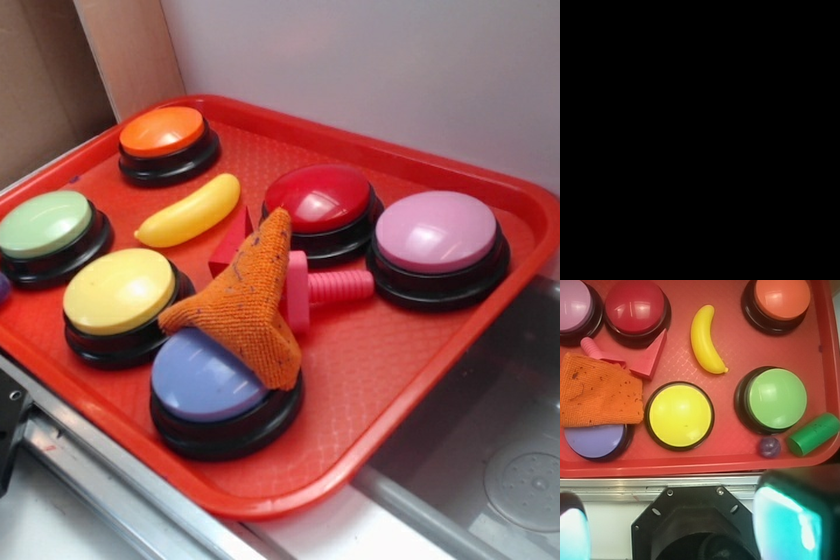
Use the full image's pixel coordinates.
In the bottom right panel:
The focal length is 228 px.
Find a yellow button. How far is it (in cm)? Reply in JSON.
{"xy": [680, 414], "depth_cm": 26.1}
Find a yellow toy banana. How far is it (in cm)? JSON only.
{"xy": [706, 338], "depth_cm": 27.4}
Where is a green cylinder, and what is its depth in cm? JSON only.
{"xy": [814, 434], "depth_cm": 27.2}
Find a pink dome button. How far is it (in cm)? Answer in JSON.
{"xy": [566, 305], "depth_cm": 26.8}
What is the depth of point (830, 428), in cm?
27.3
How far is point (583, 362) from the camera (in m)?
0.220
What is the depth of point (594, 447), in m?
0.260
